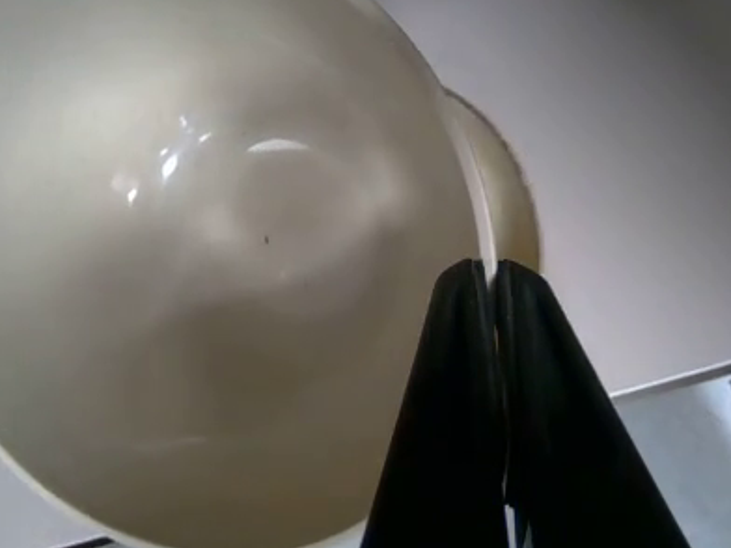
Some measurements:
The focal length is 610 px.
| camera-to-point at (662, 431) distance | 54.7 centimeters |
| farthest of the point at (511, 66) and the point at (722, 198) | the point at (511, 66) |
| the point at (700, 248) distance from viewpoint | 20.0 centimeters |
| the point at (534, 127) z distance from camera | 22.5 centimeters |
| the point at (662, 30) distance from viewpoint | 21.3 centimeters |
